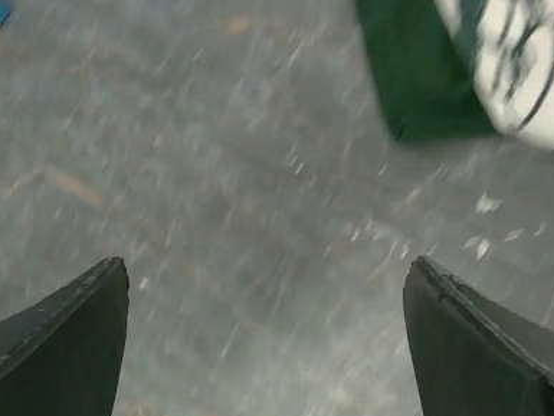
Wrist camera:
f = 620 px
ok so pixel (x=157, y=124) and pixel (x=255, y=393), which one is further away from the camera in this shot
Pixel (x=157, y=124) sits farther back.
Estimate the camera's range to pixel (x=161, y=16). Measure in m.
It's about 0.499 m away.
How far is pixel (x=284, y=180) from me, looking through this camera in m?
Looks like 0.401 m.
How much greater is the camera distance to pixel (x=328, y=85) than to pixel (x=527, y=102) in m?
Around 0.137 m deeper.
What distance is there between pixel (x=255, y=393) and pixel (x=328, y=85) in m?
~0.199 m
